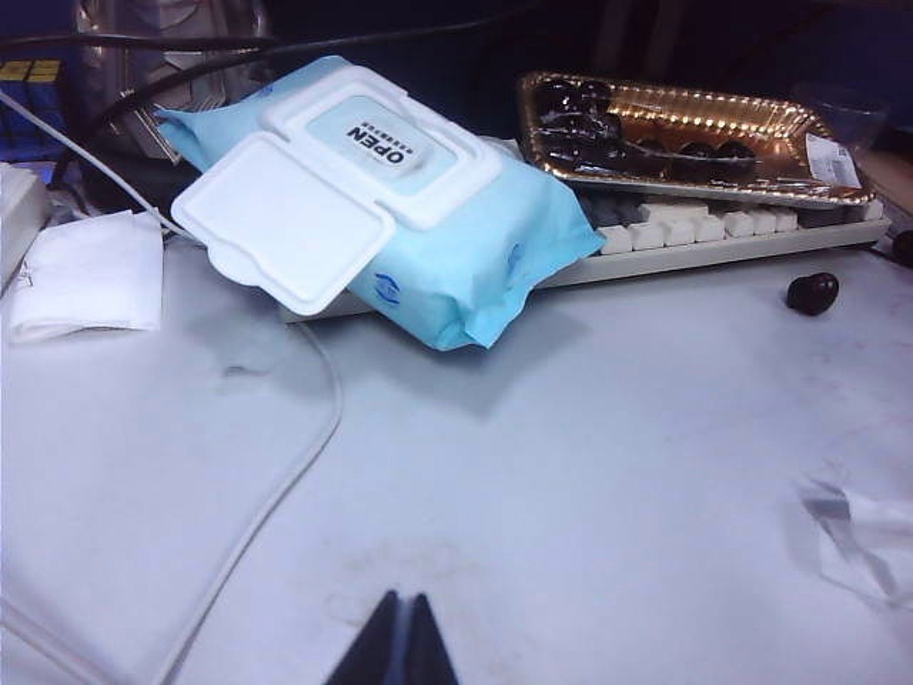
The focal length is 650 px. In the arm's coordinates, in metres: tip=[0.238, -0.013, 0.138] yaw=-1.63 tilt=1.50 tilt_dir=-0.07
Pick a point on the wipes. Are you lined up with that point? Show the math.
Wipes: pixel (862, 530)
Where the gripper would land if it went straight down: below the image
Error right in the image ≈ 0.194 m
Error up in the image ≈ 0.141 m
Image right, in the arm's axes = (cos(yaw), sin(yaw)) = (cos(-1.63), sin(-1.63)) = (-0.059, -0.998)
Image up, in the arm's axes = (-sin(yaw), cos(yaw)) = (0.998, -0.059)
Move = error right * image right + error up * image up = 0.194 * (-0.059, -0.998) + 0.141 * (0.998, -0.059) = (0.129, -0.202) m
New position = tip + move = (0.238, -0.013) + (0.129, -0.202) = (0.367, -0.215) m
Length of the move = sqrt(0.129^2 + (-0.202)^2) = 0.240 m
Lined up (within 0.02 m)? 0.240 >= 0.02, so no
